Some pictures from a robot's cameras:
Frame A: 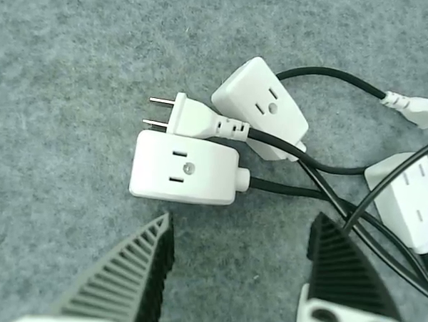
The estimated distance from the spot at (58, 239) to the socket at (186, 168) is 0.07 metres.
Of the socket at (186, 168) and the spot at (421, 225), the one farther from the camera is the spot at (421, 225).
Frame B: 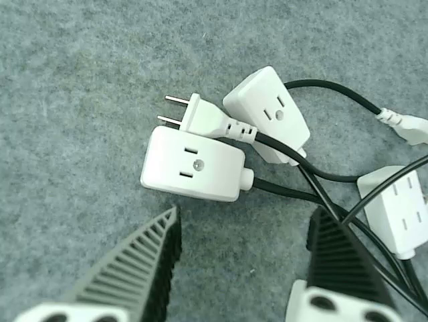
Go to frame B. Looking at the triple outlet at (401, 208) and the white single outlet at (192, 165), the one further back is the triple outlet.
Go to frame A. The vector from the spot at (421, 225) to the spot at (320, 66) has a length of 0.11 metres.
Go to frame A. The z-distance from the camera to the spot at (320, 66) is 0.21 metres.
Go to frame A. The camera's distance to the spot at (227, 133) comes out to 0.16 metres.
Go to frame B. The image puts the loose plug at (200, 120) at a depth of 0.16 metres.
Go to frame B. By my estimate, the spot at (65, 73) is 0.16 metres from the camera.
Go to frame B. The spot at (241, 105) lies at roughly 0.16 metres from the camera.
